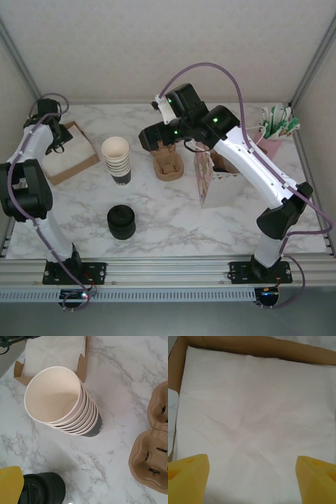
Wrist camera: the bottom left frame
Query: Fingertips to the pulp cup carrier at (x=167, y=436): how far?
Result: 24.6 cm.
